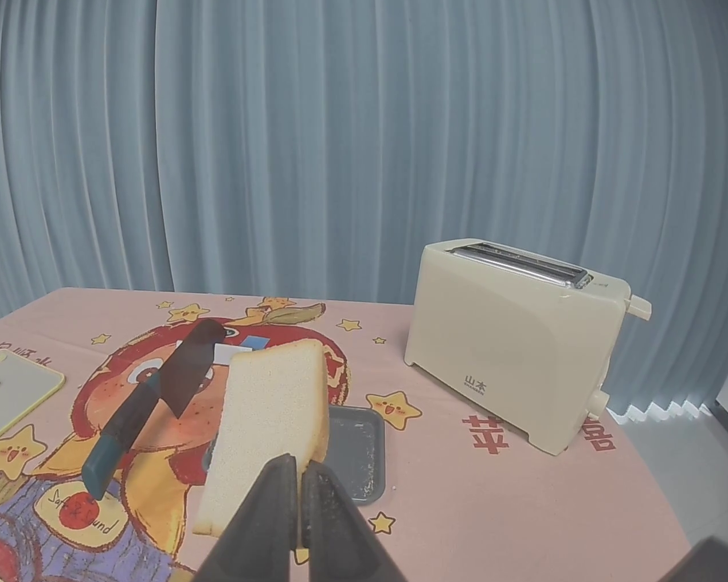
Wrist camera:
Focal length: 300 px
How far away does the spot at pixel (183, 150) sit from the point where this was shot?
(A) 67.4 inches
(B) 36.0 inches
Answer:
(B)
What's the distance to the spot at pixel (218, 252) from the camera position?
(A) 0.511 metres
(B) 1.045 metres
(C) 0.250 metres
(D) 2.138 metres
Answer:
(B)
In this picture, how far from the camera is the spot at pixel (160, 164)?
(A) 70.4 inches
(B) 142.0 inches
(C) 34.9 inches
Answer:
(C)
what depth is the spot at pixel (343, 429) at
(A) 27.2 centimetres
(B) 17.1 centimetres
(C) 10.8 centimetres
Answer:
(A)
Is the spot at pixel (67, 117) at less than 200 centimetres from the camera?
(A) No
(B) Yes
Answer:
(B)
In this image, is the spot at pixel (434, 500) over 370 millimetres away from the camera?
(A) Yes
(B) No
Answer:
(B)
